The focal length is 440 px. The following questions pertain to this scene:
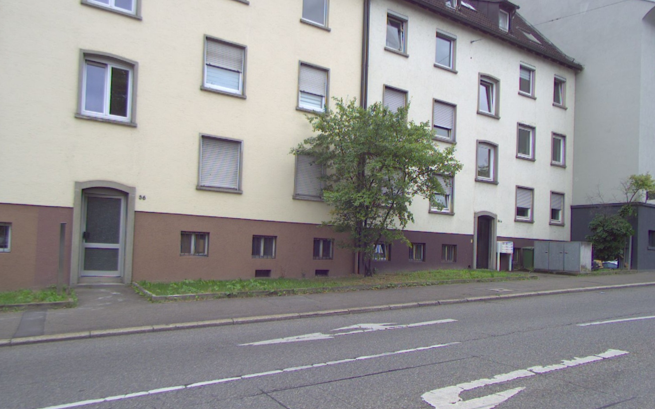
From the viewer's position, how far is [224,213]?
13.4 m

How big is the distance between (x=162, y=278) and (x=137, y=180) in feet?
9.05

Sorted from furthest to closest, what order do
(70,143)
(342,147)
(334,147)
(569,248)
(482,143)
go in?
(482,143) → (569,248) → (334,147) → (342,147) → (70,143)

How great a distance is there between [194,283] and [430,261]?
1040cm

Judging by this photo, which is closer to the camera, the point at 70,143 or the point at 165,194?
the point at 70,143

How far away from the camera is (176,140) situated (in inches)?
502

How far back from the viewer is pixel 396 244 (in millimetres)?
17175

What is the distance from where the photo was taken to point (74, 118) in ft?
37.3

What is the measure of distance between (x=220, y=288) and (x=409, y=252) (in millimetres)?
10066

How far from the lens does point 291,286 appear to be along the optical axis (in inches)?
438

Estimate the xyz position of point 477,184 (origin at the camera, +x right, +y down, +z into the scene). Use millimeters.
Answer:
(6651, -852, 19808)

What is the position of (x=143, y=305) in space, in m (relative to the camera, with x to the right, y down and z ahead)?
(-3.72, 1.96, 8.58)

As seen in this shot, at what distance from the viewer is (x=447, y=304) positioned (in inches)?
401

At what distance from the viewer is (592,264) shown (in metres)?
19.4

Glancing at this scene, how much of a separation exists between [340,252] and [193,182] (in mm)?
5735

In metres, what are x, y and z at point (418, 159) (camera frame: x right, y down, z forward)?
(2.93, -1.38, 14.35)

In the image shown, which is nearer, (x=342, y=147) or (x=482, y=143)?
(x=342, y=147)

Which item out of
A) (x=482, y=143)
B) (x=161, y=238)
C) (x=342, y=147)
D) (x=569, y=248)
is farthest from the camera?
(x=482, y=143)

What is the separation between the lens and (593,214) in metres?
20.6

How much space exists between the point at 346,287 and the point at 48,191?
8.11 m

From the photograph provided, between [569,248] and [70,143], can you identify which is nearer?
[70,143]

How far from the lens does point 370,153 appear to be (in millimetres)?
14262

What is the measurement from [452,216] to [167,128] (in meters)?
12.0
